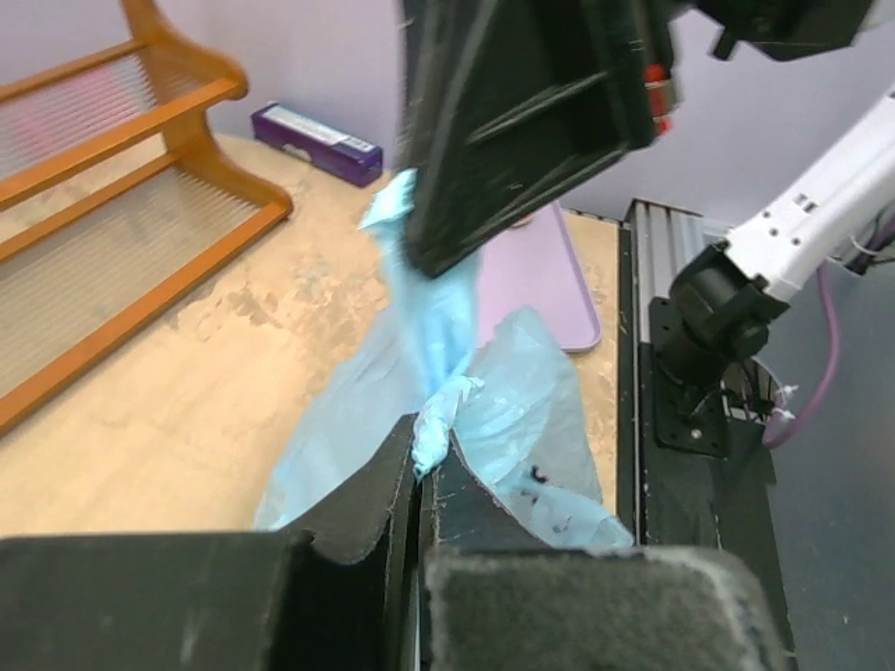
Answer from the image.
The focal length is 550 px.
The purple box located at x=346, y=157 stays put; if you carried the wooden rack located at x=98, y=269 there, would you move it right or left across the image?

right

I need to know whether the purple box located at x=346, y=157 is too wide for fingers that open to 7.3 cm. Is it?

no

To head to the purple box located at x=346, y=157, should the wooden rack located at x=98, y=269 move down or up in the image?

up

